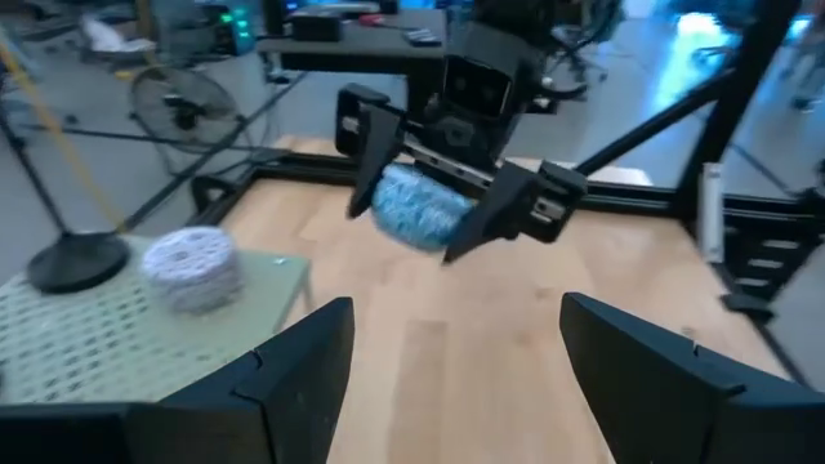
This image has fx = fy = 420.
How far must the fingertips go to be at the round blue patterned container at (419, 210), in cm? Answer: Roughly 13.6 cm
